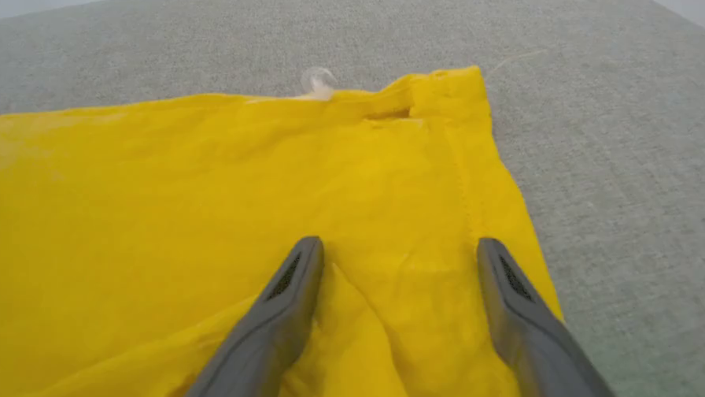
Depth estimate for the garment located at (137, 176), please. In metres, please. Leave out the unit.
0.126
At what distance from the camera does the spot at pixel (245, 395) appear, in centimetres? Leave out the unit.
6.7
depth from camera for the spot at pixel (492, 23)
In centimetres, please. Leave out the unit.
20.3
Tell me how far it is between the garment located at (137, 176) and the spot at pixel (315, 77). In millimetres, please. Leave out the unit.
76
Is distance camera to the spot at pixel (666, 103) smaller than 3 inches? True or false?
false
